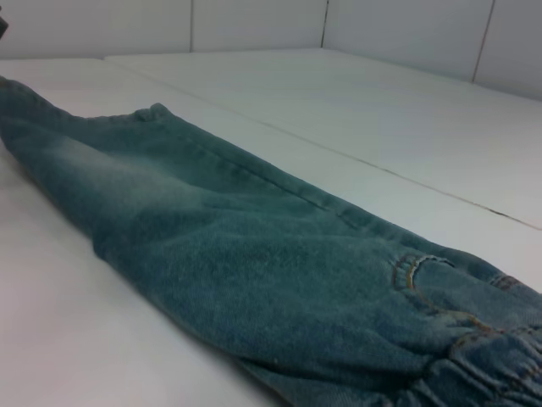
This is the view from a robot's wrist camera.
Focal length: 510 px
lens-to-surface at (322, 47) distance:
123.7 cm.
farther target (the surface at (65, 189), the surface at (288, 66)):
The surface at (288, 66).
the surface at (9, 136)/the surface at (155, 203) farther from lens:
The surface at (9, 136).
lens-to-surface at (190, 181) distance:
41.3 cm.
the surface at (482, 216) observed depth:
43.6 cm.
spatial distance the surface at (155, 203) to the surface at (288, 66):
73.2 cm.
